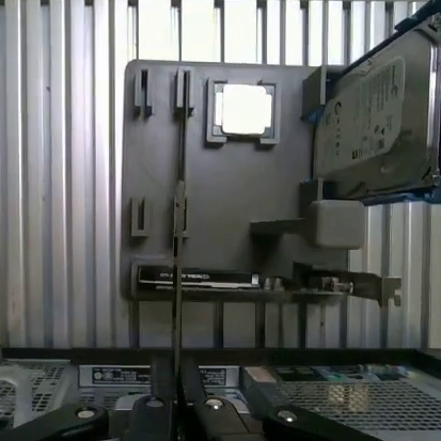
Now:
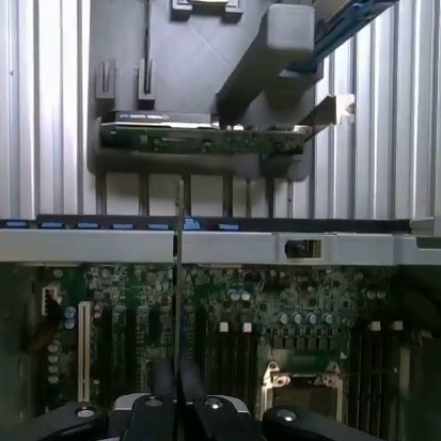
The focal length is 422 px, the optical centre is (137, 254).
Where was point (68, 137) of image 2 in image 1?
[101, 262]
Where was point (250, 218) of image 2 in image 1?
[282, 348]
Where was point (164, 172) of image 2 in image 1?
[198, 300]
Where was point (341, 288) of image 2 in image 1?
hidden
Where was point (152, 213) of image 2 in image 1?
[184, 342]
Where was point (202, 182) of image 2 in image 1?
[234, 308]
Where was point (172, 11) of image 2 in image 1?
[206, 142]
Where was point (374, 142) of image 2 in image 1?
[407, 265]
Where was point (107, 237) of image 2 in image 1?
out of view
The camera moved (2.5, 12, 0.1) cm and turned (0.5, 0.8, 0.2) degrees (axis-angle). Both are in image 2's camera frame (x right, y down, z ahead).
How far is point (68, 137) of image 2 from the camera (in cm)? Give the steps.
In image 1: (101, 262)
Lens distortion: small
Without the rotation = (101, 262) rotated by (-0.5, -0.8, -0.2) degrees = (95, 266)
Disparity in y = 266 − 137 = 129 px
Pixels from centre = 266 − 254 = 12 px
Depth = (focal length × move down − pixels from centre × move ahead) / disparity = (422 × 12 − 12 × 0.1) / 129 = (5064 − 1.2) / 129 = 5062.8 / 129 = 39.2 cm
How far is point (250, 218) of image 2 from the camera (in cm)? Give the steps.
In image 1: (282, 348)
Lens distortion: small
Without the rotation = (282, 348) rotated by (-0.5, -0.8, -0.2) degrees = (276, 351)
Disparity in y = 351 − 218 = 133 px
Pixels from centre = 351 − 254 = 97 px
Depth = (focal length × move down − pixels from centre × move ahead) / disparity = (422 × 12 − 97 × 0.1) / 133 = (5064 − 9.7) / 133 = 5054.3 / 133 = 38.0 cm
